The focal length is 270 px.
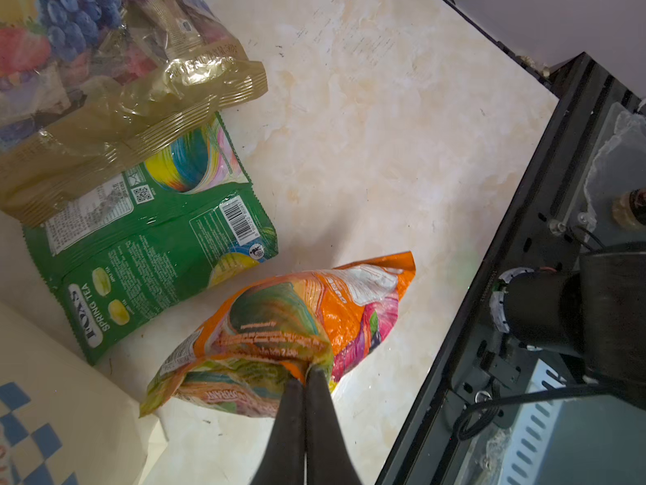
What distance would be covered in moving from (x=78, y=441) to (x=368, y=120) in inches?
12.13

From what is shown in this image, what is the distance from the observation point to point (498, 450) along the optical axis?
10.47 inches

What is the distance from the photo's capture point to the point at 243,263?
8.34 inches

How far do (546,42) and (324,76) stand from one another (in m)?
0.327

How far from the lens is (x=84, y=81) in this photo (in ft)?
0.548

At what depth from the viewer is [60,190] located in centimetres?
17.6

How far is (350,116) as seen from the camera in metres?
0.281

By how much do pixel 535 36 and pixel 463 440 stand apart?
468 mm

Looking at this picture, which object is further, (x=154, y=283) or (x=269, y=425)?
(x=269, y=425)

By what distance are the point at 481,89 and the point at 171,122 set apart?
1.096ft

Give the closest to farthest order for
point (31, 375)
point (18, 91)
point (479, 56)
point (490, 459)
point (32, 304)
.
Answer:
1. point (31, 375)
2. point (18, 91)
3. point (32, 304)
4. point (490, 459)
5. point (479, 56)

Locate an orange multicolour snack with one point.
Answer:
(288, 321)

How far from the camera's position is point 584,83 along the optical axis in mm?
363

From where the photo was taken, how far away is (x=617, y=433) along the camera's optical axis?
0.987 ft

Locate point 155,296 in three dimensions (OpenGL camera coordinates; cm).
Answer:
(-12.0, -3.6, -18.8)

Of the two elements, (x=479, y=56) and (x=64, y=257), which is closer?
(x=64, y=257)

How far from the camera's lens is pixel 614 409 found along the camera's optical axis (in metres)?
0.303

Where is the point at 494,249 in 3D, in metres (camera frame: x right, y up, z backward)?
(0.176, -0.006, -0.300)
